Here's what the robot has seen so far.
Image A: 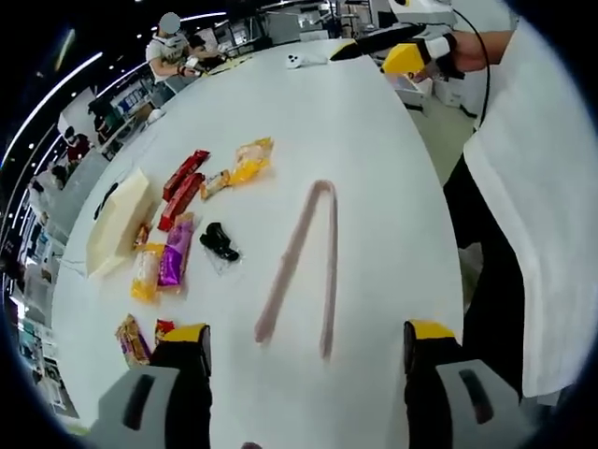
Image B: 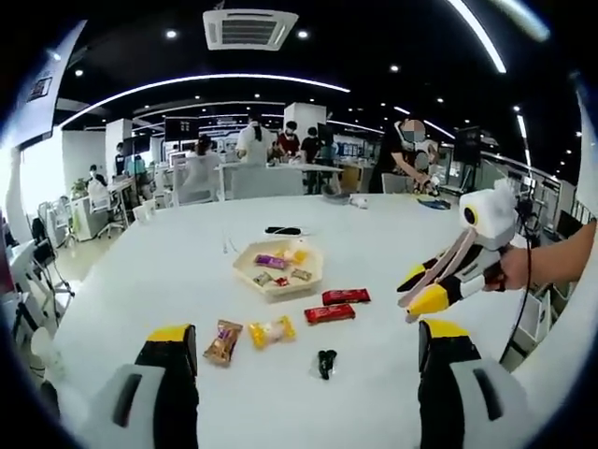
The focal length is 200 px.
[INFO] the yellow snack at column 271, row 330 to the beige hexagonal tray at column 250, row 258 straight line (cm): 23
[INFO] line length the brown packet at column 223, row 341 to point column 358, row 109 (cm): 650
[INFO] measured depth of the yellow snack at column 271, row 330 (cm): 28
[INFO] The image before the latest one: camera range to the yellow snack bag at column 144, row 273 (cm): 16
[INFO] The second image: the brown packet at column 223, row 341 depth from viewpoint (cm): 24
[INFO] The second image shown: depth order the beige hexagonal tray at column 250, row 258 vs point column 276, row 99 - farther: point column 276, row 99
